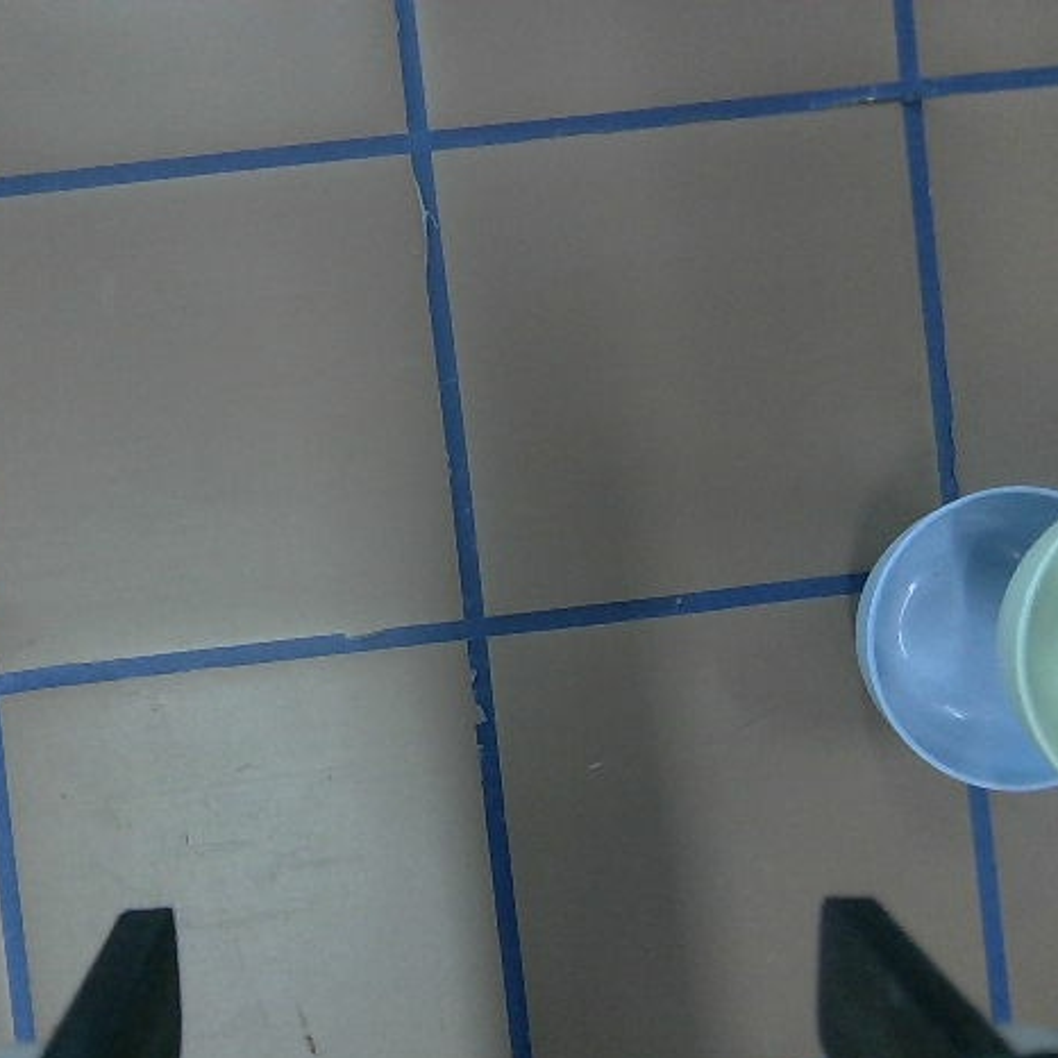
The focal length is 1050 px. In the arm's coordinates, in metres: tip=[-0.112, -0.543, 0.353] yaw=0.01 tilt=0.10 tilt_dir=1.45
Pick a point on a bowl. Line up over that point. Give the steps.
Bowl: pixel (931, 600)
Where the gripper would land: (427, 662)
Error right in the image ≈ 0.250 m
Error up in the image ≈ 0.027 m
Image right, in the arm's axes = (cos(yaw), sin(yaw)) = (cos(0.01), sin(0.01)) = (1.000, 0.010)
Image up, in the arm's axes = (-sin(yaw), cos(yaw)) = (-0.010, 1.000)
Move = error right · image right + error up · image up = 0.250 · (1.000, 0.010) + 0.027 · (-0.010, 1.000) = (0.250, 0.029) m
New position = tip + move = (-0.112, -0.543) + (0.250, 0.029) = (0.138, -0.514) m
Length of the move = √(0.250² + 0.029²) = 0.252 m
Lined up before moving (within 0.02 m)? 0.252 ≥ 0.02, so no
